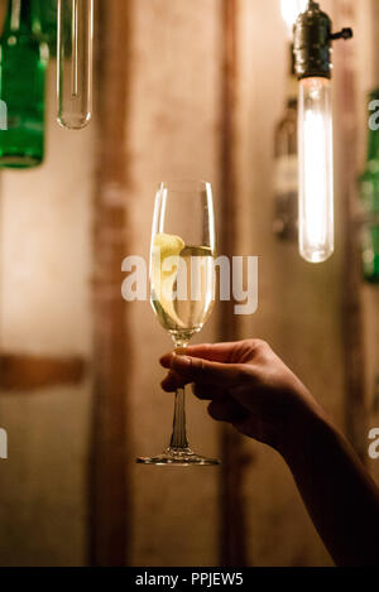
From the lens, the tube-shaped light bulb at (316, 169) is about 81.1 cm away.
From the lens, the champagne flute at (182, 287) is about 67.6 cm away.
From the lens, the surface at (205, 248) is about 68.6 cm away.
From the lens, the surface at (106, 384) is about 99.0 cm away.
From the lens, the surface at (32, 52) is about 93.4 cm away.
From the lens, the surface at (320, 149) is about 80.3 cm away.
